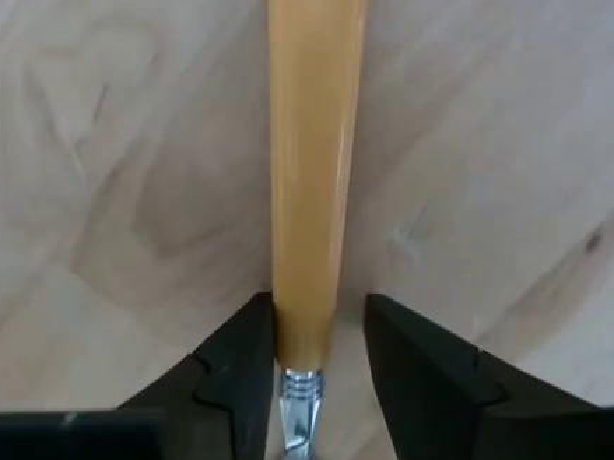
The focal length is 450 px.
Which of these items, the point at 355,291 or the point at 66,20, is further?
the point at 355,291

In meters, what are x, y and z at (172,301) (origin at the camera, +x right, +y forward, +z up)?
(-0.033, 0.107, -0.017)

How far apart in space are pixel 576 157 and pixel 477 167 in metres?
0.021

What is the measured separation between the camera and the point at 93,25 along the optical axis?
0.275 feet

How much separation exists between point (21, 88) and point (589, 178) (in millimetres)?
121

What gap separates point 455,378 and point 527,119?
0.059 meters

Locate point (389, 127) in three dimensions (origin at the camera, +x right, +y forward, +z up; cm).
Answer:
(1.7, 9.5, 2.1)

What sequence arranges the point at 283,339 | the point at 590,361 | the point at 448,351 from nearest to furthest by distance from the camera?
the point at 448,351 → the point at 283,339 → the point at 590,361

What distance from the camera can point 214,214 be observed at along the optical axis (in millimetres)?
100

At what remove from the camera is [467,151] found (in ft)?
0.325

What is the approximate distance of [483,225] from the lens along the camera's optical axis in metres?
0.106

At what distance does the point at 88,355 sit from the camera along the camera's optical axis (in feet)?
0.367

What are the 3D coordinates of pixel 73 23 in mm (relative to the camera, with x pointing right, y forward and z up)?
(-45, 83, 40)

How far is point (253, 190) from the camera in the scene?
3.88 inches

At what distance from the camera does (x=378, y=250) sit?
0.106 metres

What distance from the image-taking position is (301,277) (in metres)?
0.092

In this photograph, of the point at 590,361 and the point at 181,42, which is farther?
the point at 590,361

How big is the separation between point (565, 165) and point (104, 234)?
0.338ft

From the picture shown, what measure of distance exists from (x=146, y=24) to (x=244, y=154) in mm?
31

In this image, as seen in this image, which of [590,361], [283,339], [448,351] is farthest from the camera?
[590,361]

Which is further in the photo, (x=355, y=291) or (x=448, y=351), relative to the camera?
(x=355, y=291)

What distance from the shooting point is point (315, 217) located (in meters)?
0.088

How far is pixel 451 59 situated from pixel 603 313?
7.5 centimetres
